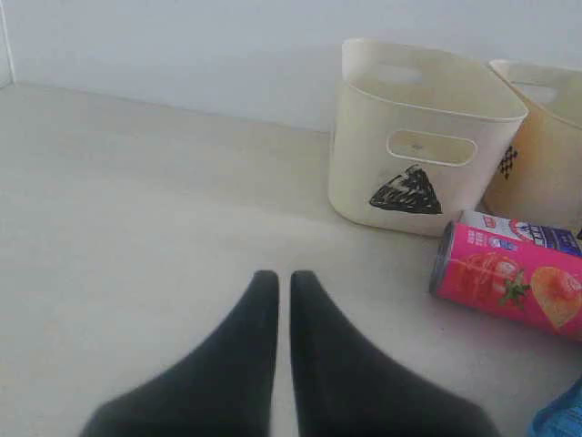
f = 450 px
What depth would a depth sensor at the camera report for the surface at (188, 214)? Use centimetres. 44.9
What depth would a depth sensor at the camera report for the pink tube at (509, 287)? Use centimetres. 33.9
What depth would a depth sensor at the camera report for the surface at (89, 104)? Use centimetres. 64.6
What depth would a depth sensor at the camera report for the surface at (114, 39)? Use centimetres. 63.8
What depth would a depth sensor at the camera report for the surface at (528, 349)? Use centimetres. 35.7
